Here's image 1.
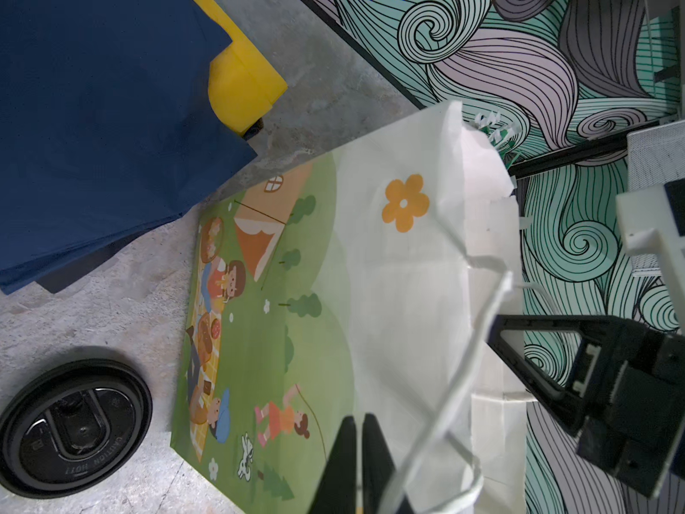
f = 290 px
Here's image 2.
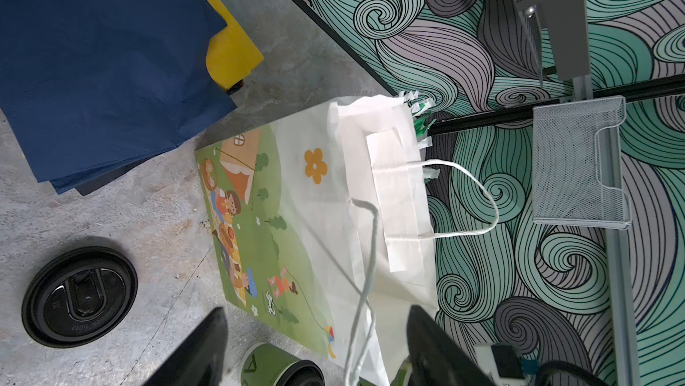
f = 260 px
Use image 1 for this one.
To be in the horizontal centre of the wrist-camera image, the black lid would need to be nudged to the right.
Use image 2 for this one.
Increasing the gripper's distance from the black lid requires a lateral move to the right.
